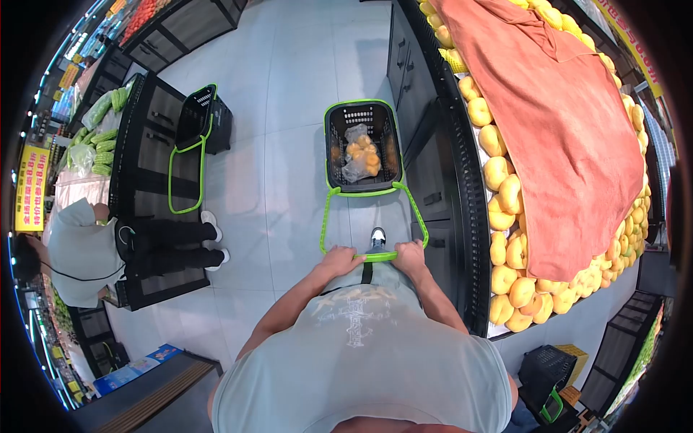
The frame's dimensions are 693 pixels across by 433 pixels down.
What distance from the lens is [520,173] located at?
15.80 inches

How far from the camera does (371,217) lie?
4.637 feet

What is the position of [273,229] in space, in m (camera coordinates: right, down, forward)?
(-0.513, 0.091, 1.512)

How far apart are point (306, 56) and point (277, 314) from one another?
1937 millimetres

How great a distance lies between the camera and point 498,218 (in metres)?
0.463

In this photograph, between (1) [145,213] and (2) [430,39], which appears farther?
(1) [145,213]

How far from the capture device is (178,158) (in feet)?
4.243

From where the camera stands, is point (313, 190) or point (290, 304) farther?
point (313, 190)

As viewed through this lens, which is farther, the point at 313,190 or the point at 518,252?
the point at 313,190

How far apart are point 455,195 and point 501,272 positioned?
27.4 centimetres

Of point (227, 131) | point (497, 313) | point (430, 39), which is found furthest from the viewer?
point (227, 131)

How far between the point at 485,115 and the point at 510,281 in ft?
1.474

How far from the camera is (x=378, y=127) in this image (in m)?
1.241

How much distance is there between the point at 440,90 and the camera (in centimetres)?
59.2

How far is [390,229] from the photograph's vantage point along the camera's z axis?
55.87 inches

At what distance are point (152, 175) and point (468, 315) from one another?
1848 mm

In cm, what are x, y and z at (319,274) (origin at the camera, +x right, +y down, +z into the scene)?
(-6.6, 13.9, 52.1)

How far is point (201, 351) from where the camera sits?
1.631 metres

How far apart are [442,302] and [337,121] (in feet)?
3.576

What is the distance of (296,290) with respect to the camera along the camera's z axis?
478 mm

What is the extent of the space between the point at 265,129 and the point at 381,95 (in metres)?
0.908

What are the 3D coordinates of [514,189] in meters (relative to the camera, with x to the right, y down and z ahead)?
(0.395, -0.064, 0.404)

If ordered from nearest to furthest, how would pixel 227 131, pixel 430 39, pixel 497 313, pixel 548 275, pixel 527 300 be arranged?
pixel 548 275, pixel 527 300, pixel 497 313, pixel 430 39, pixel 227 131
